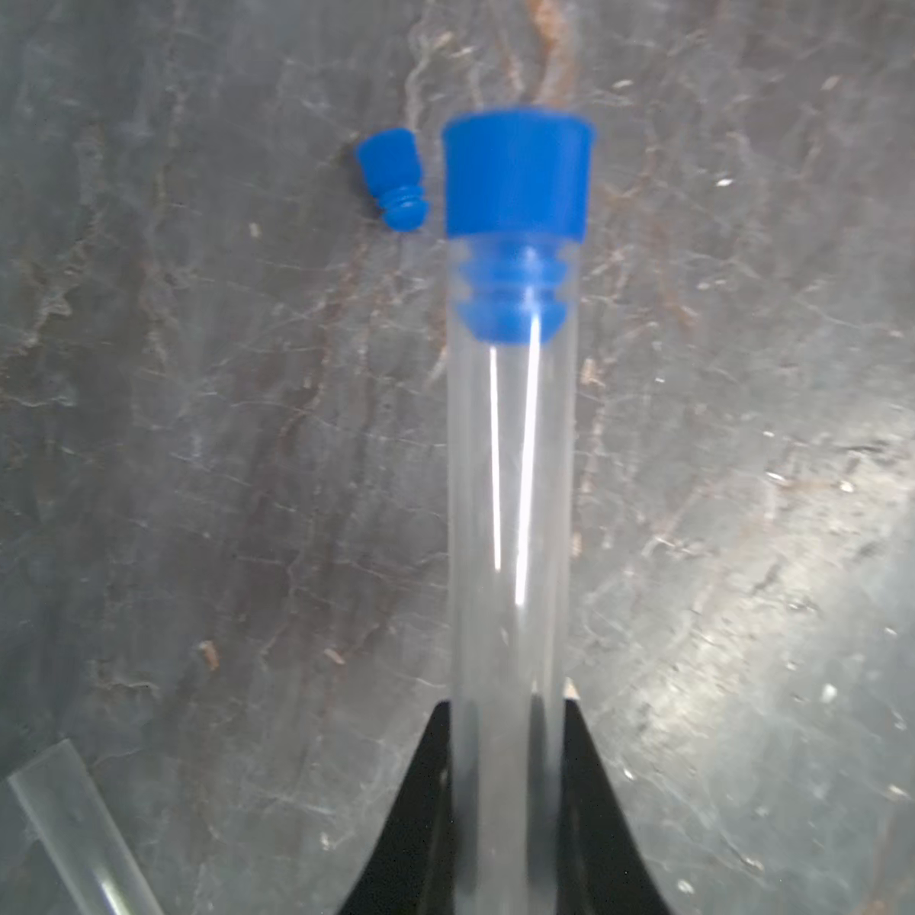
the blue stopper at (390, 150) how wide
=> Probably around 0.6 in.
